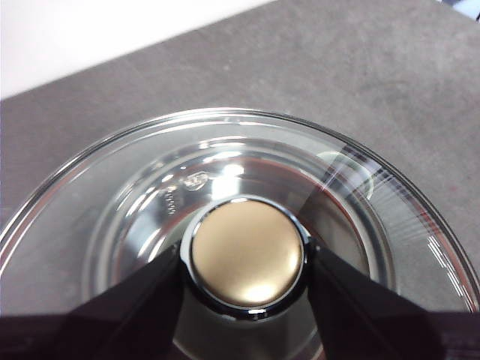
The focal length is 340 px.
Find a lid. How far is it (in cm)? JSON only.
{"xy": [162, 189], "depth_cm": 19.7}
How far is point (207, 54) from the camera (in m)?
0.645
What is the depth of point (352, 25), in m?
0.732
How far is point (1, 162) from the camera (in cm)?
48.1
